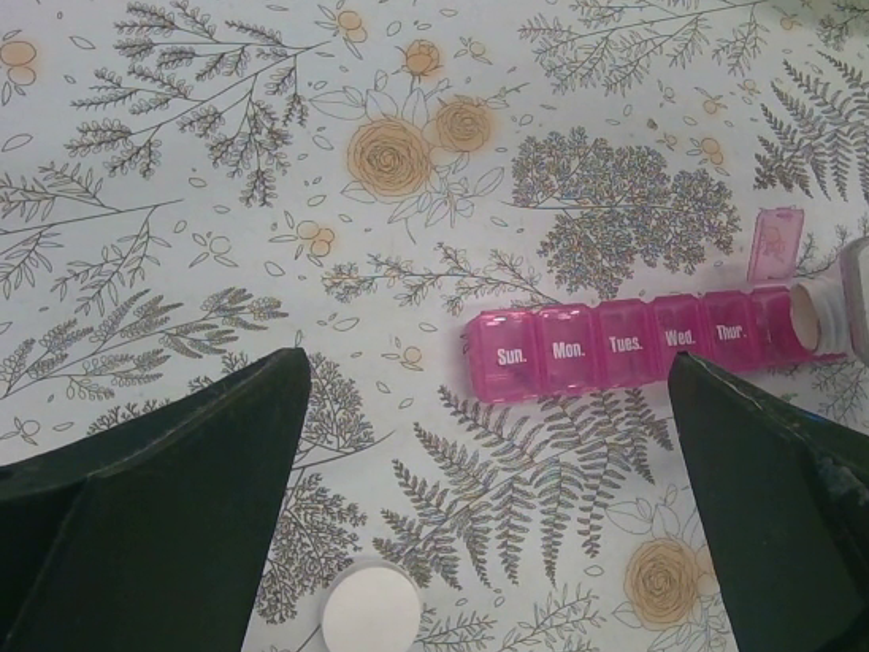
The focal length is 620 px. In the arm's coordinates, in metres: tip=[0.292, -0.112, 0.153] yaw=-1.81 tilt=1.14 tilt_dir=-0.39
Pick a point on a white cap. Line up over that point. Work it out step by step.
White cap: pixel (371, 609)
Spot straight below the gripper: (399, 400)
Gap right in the image ≈ -0.010 m
Gap up in the image ≈ -0.083 m
Image right, in the arm's axes = (cos(yaw), sin(yaw)) = (cos(-1.81), sin(-1.81)) = (-0.237, -0.972)
Image up, in the arm's axes = (-sin(yaw), cos(yaw)) = (0.972, -0.237)
Move = gap right · image right + gap up · image up = -0.010 · (-0.237, -0.972) + (-0.083) · (0.972, -0.237) = (-0.078, 0.029) m
Goal = tip + move = (0.292, -0.112) + (-0.078, 0.029) = (0.214, -0.083) m
Distance to move = √((-0.078)² + 0.029²) = 0.083 m
Lined up to begin with (within 0.02 m)? 0.083 ≥ 0.02, so no
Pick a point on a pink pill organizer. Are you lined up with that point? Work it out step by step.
Pink pill organizer: pixel (614, 345)
Spot straight below the gripper: (399, 400)
Gap right in the image ≈ 0.092 m
Gap up in the image ≈ 0.025 m
Image right, in the arm's axes = (cos(yaw), sin(yaw)) = (cos(-1.81), sin(-1.81)) = (-0.237, -0.972)
Image up, in the arm's axes = (-sin(yaw), cos(yaw)) = (0.972, -0.237)
Move = gap right · image right + gap up · image up = 0.092 · (-0.237, -0.972) + 0.025 · (0.972, -0.237) = (0.002, -0.095) m
Goal = tip + move = (0.292, -0.112) + (0.002, -0.095) = (0.294, -0.207) m
Distance to move = √(0.002² + (-0.095)²) = 0.095 m
Lined up (within 0.02 m)? 0.095 ≥ 0.02, so no
